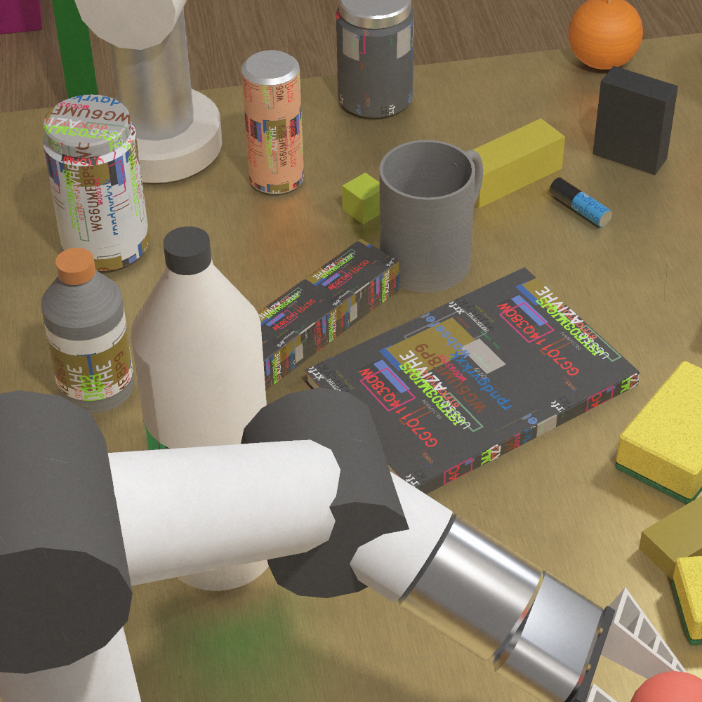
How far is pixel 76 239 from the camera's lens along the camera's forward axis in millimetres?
1488

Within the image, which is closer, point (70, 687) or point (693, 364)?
point (70, 687)

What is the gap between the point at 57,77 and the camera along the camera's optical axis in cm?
333.6

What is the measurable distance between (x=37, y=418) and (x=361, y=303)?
744 millimetres

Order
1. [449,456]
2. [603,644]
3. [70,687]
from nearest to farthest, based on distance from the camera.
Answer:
[70,687], [603,644], [449,456]

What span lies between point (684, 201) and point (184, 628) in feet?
2.161

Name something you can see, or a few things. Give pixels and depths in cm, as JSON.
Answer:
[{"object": "box", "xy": [324, 307], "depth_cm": 142.6}, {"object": "block", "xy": [519, 159], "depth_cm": 156.6}]

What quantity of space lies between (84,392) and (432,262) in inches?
12.85

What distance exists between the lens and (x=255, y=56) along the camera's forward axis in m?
1.523

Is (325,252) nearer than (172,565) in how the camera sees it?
No

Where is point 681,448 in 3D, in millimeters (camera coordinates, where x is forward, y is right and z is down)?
(1300, 259, 77)

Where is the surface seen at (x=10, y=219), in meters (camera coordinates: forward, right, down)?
(1.571, -0.322, -0.124)

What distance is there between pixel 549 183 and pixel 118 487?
3.033ft

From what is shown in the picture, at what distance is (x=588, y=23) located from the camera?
168.6 centimetres

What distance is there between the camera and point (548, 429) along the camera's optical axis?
4.486ft

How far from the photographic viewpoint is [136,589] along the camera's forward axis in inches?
49.55

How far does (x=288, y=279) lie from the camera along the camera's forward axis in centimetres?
150.5

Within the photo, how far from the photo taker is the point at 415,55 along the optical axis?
3.374 m
